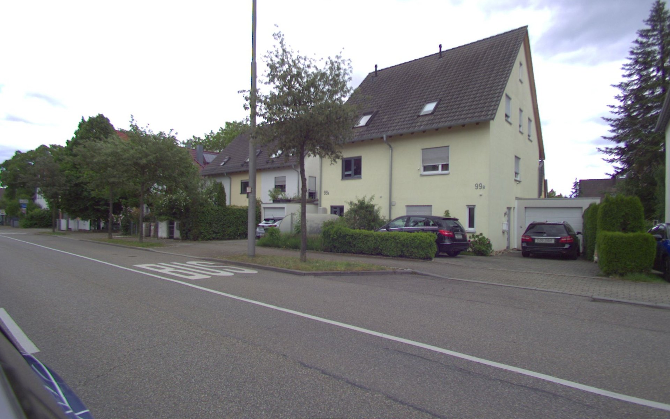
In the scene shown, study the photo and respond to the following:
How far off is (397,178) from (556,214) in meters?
8.17

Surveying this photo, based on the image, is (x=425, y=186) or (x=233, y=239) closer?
(x=425, y=186)

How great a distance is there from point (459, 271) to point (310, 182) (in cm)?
1989

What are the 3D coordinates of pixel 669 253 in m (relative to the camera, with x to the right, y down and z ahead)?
(8.03, 1.03, 8.22)

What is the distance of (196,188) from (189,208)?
1295 mm

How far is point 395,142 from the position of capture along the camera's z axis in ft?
59.1

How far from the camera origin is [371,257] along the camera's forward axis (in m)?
12.9

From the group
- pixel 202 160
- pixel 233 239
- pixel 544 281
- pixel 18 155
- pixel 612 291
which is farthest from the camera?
pixel 18 155

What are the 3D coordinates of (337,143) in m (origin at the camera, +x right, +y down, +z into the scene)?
(0.24, -2.09, 11.56)

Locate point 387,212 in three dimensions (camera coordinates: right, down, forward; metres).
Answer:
(3.01, 0.21, 18.24)

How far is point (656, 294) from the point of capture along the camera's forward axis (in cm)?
714

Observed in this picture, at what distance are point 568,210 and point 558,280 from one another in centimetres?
1070

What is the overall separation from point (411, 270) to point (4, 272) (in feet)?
39.1

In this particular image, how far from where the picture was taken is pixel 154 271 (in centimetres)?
1058

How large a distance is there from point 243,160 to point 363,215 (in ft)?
72.2

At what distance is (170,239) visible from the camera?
78.1 ft

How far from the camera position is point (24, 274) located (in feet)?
31.7

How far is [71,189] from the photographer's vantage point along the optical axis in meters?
33.1

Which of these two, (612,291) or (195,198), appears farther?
(195,198)

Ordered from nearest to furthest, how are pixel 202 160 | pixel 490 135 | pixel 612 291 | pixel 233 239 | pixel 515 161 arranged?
pixel 612 291, pixel 490 135, pixel 515 161, pixel 233 239, pixel 202 160

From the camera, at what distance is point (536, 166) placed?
2299 centimetres

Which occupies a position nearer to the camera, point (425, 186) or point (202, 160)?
point (425, 186)

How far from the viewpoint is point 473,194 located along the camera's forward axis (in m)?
15.4
